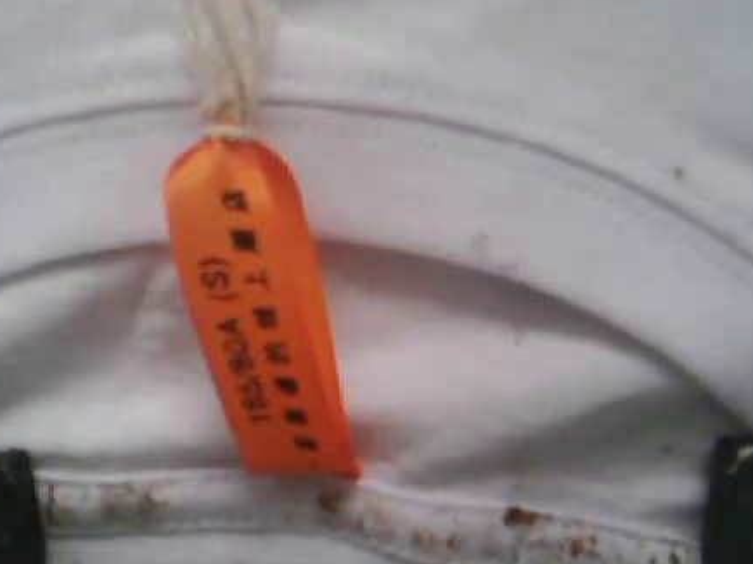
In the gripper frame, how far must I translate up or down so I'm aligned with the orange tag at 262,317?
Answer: Up by 3.2 centimetres.
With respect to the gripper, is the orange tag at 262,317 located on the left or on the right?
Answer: Left.
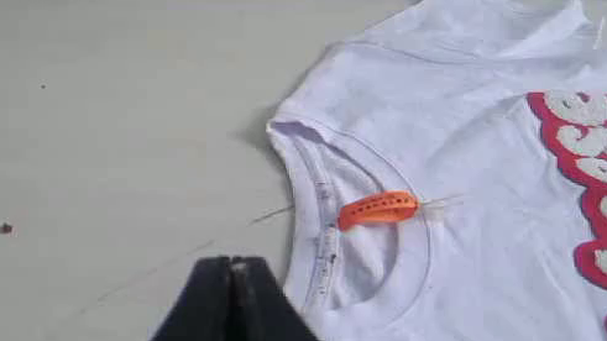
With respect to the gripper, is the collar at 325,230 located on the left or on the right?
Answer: Right.
